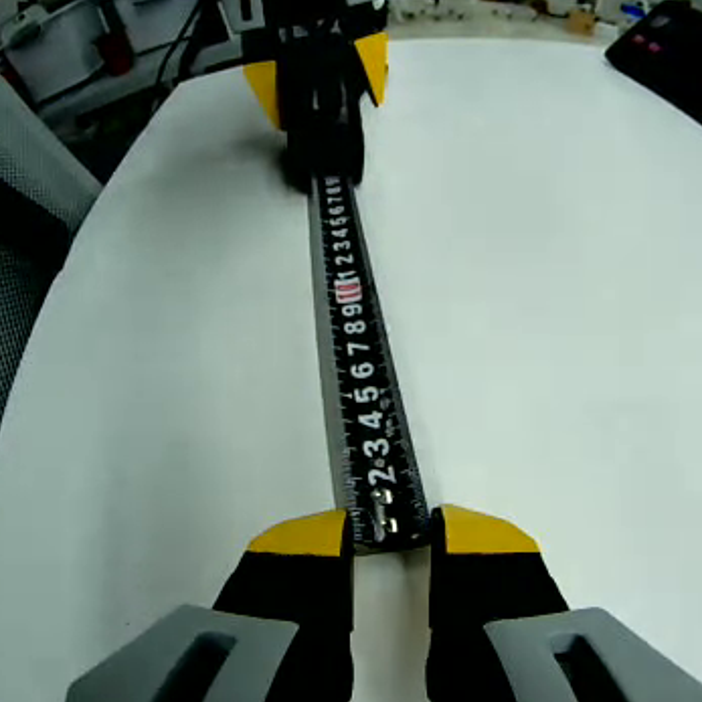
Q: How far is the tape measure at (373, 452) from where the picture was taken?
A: Approx. 13.0 cm
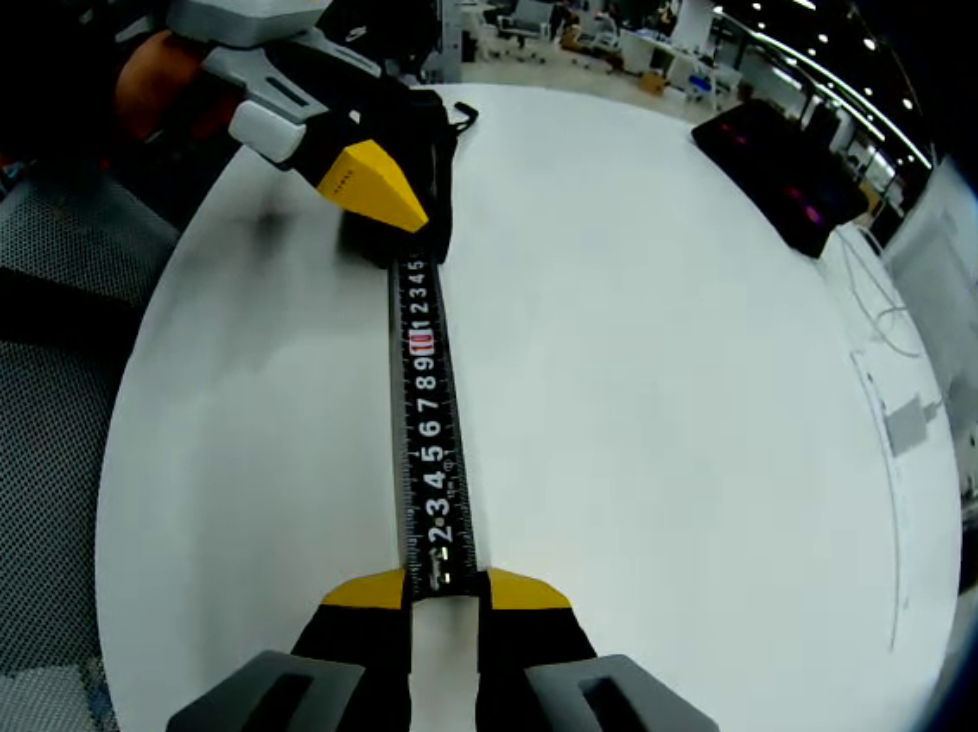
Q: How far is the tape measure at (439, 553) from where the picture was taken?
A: Approx. 10.9 cm
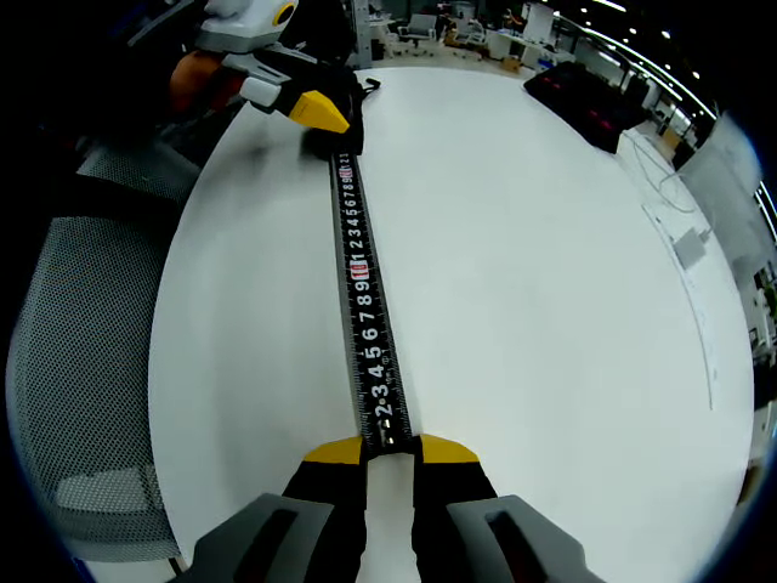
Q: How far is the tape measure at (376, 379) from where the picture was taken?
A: Approx. 11.7 cm
